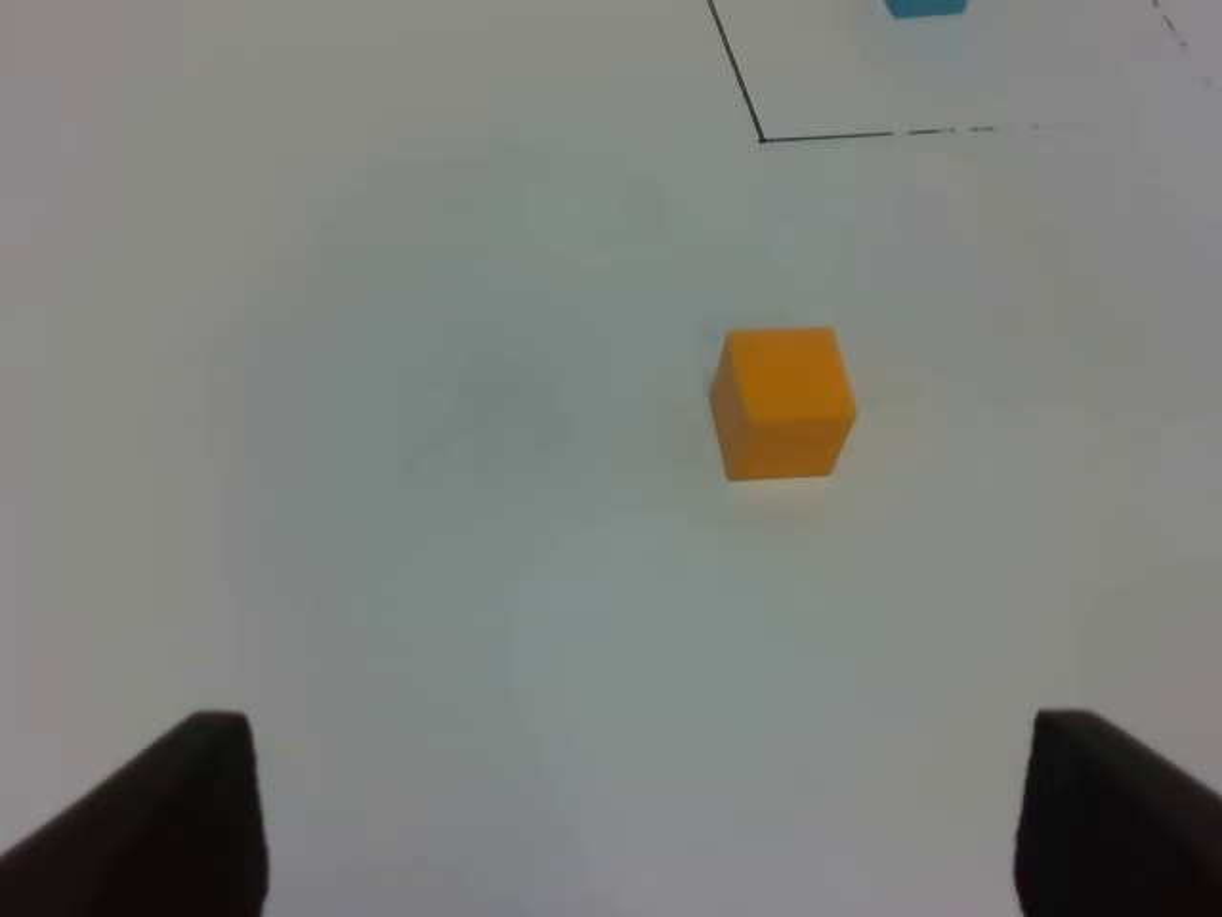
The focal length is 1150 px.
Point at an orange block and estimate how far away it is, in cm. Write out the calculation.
Pixel: (783, 396)
Opposite edges: (779, 329), (786, 476)
Apparent size = sqrt((786 - 779)^2 + (476 - 329)^2) = 147 px
Physical size ≈ 5.0 cm
Distance = focal length * physical size / apparent size = 1150 * 5.0 / 147 = 39.1 cm
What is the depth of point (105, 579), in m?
0.347
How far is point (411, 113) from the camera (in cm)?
48.9
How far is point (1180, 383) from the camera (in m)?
0.448
